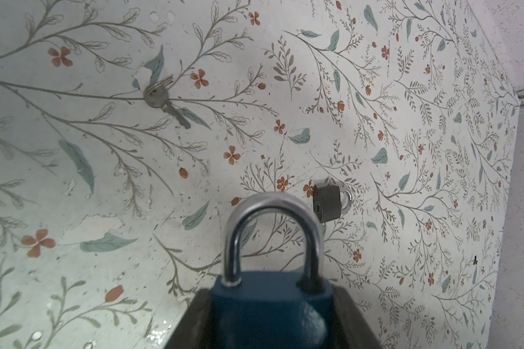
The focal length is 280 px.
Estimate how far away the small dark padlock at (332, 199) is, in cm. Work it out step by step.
Real size ~ 3.3 cm
Opposite edges: (332, 185), (332, 219)
Size in the image = 219 - 185 = 34 px
Distance from the camera = focal length * real size / size in the image = 280 * 3.3 / 34 = 27.2 cm
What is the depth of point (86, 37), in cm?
17.7
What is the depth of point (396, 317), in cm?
36.2
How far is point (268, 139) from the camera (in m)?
0.25
